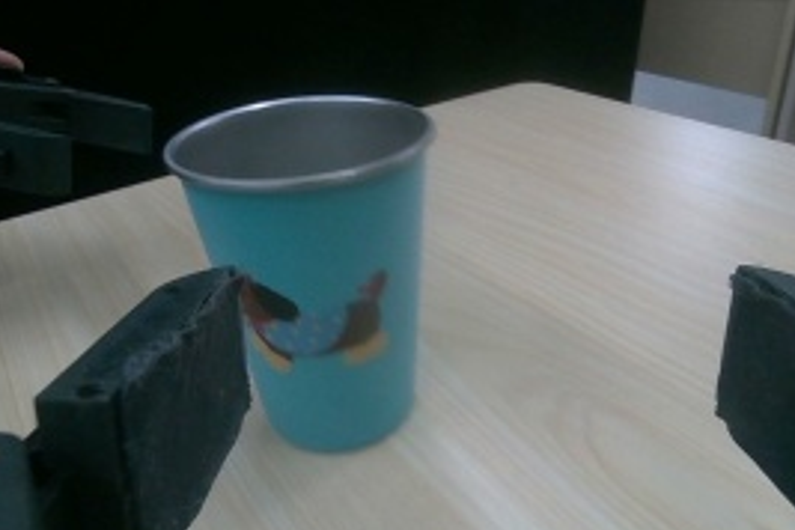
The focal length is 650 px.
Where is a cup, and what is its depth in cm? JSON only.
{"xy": [317, 266], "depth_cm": 19.0}
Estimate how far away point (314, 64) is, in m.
1.10
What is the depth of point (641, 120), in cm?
55.0
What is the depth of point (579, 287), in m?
0.33
